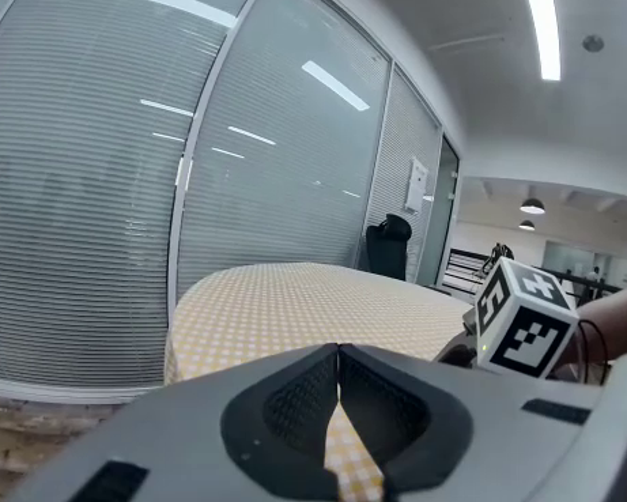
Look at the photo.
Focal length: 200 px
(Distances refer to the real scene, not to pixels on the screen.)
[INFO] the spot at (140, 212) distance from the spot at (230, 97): 0.57 m.
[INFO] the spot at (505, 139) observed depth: 1.97 m.
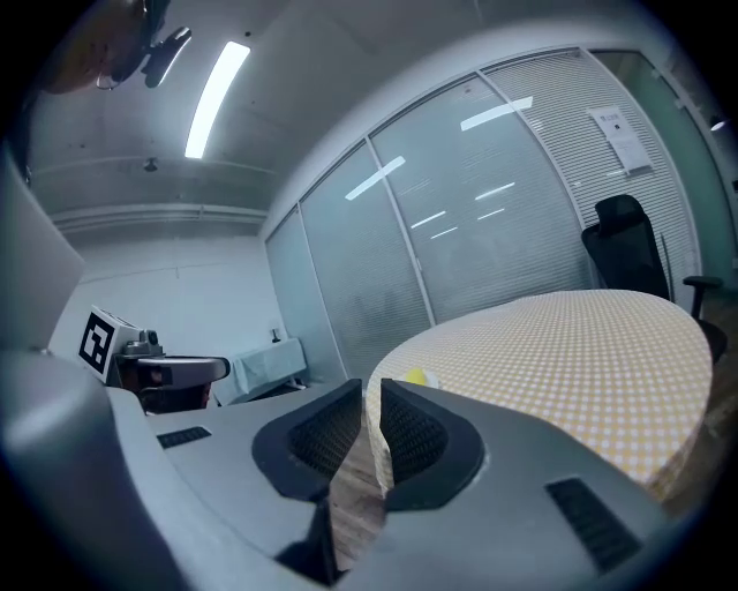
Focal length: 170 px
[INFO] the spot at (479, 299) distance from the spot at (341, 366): 1.49 m.
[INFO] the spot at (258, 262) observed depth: 2.43 m.
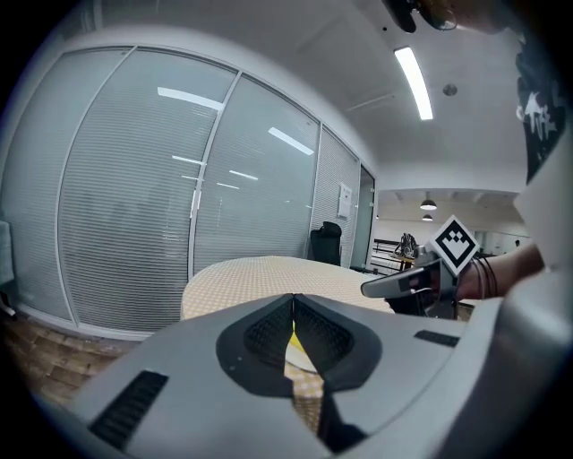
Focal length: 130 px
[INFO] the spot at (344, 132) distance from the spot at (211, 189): 2.06 m.
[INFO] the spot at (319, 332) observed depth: 0.07 m.
